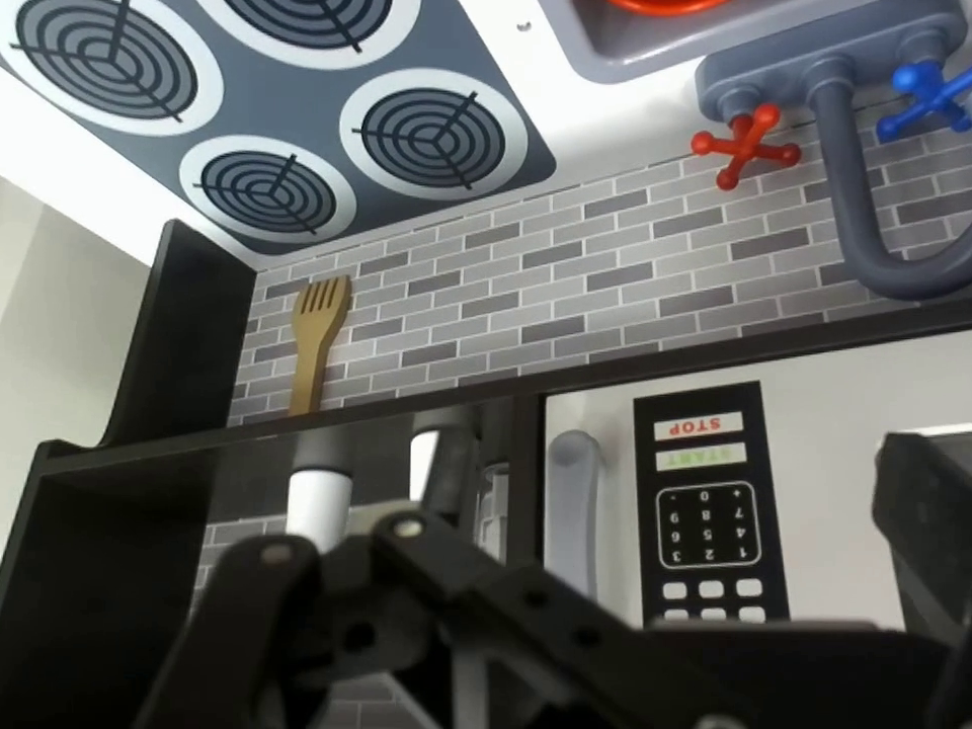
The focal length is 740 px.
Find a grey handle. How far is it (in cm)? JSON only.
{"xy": [571, 507], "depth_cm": 25.9}
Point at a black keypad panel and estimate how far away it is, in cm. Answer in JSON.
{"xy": [704, 495], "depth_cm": 26.4}
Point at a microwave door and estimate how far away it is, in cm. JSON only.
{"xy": [834, 487], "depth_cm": 24.7}
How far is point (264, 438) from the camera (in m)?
0.368
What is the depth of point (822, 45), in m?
0.372
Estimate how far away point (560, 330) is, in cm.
46.2
